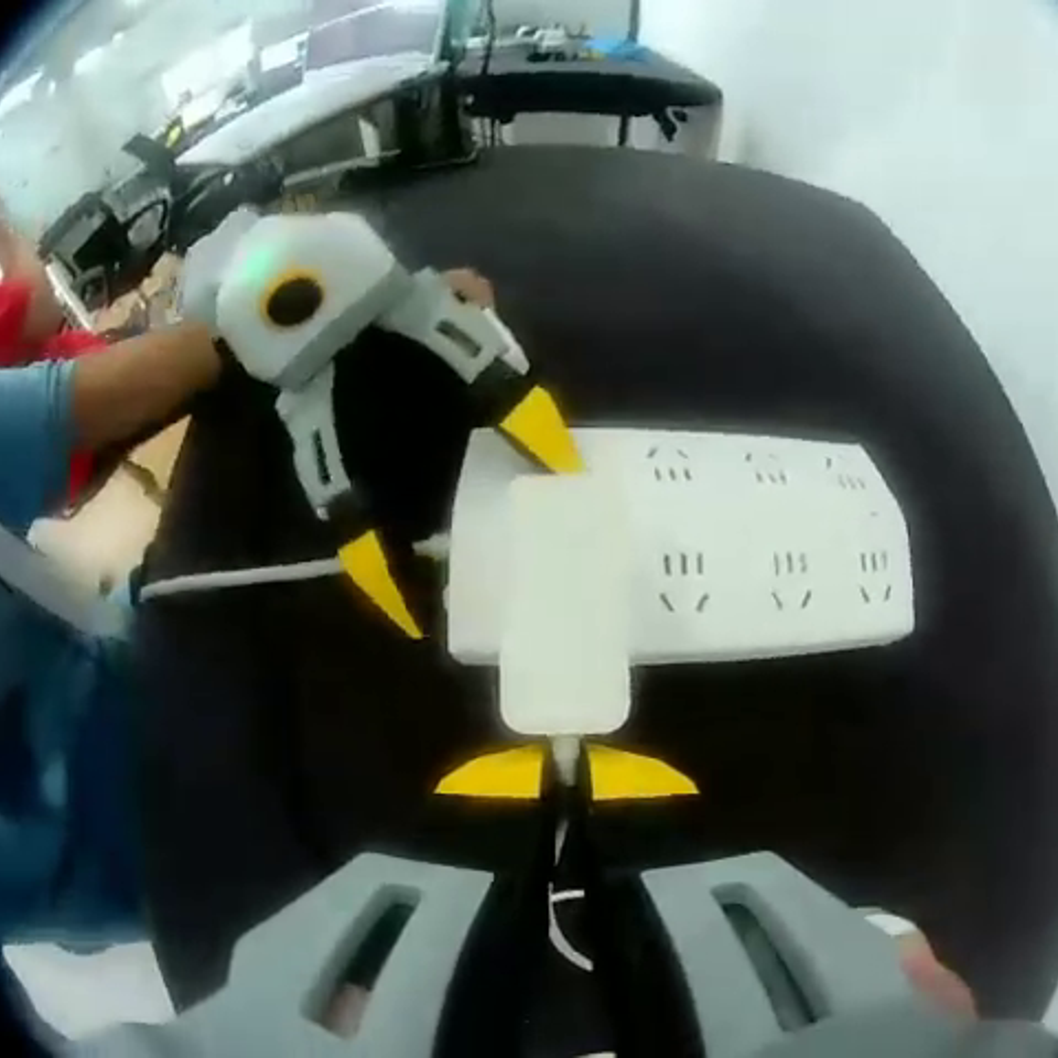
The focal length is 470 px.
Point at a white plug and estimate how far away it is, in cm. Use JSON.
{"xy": [560, 602], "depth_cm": 11.7}
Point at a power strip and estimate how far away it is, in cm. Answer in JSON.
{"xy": [763, 554], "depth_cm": 17.1}
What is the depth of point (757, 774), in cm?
16.6
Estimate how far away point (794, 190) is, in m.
0.400
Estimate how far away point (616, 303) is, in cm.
27.4
